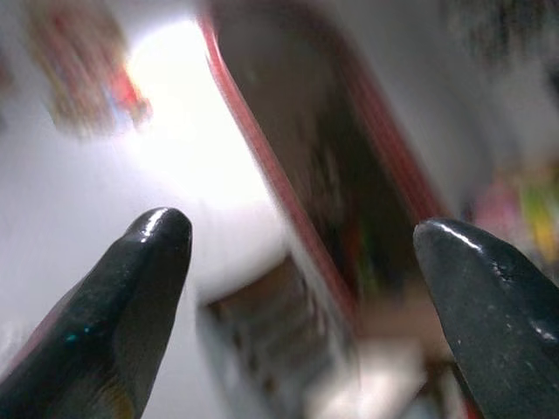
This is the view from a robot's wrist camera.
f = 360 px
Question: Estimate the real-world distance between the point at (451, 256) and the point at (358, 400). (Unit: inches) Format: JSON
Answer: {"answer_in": 34.7}

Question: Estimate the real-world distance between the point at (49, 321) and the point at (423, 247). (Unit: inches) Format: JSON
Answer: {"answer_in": 3.4}

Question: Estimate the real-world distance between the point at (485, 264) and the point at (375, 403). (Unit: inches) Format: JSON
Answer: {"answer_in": 34.4}

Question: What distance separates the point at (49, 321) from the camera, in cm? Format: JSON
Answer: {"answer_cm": 5.8}

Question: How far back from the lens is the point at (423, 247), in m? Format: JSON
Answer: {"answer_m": 0.097}

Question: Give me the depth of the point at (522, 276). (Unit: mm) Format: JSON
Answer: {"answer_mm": 66}

